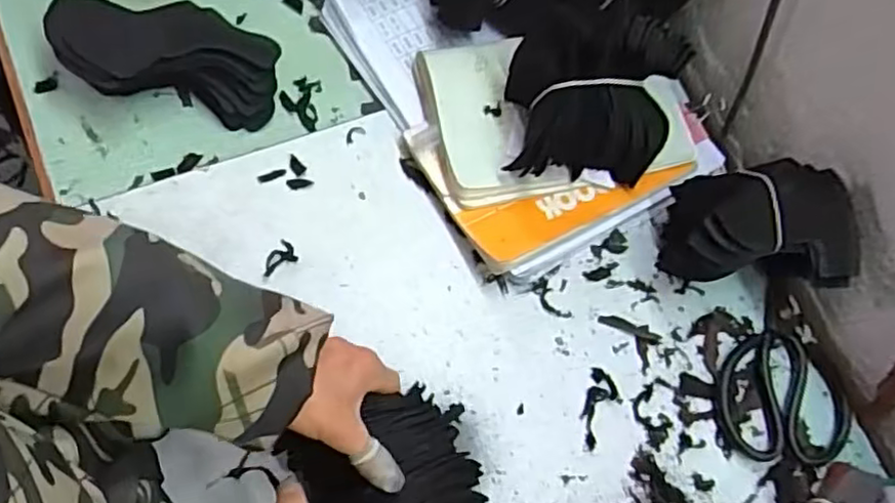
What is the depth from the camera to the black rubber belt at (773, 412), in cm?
52.7
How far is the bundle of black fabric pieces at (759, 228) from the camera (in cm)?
50.2
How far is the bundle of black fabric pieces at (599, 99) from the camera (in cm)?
50.1
